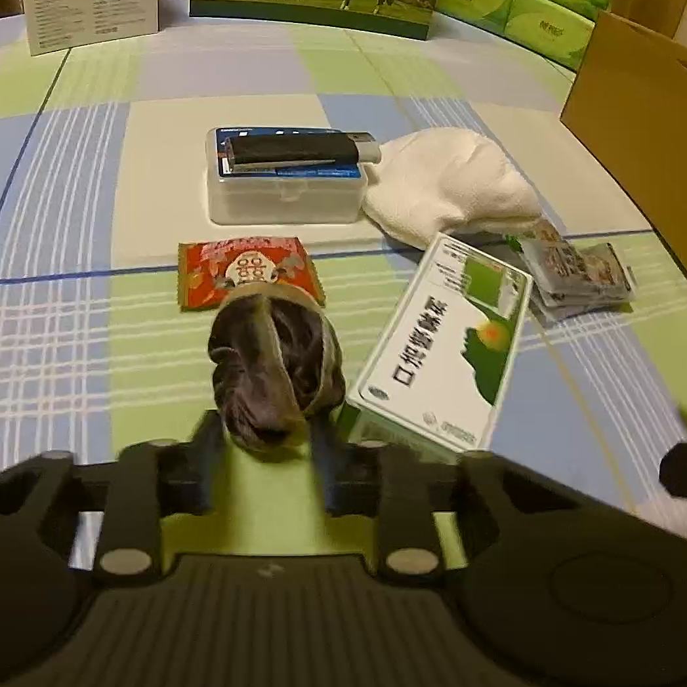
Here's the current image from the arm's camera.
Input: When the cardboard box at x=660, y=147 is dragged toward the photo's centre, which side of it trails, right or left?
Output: right
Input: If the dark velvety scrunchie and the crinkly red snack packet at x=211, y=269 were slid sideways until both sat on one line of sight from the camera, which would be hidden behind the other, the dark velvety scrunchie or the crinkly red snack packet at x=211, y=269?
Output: the crinkly red snack packet
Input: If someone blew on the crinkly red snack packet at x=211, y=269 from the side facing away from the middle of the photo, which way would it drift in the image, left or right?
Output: right
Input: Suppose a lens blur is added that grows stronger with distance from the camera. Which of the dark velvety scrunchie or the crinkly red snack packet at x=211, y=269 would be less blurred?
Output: the dark velvety scrunchie
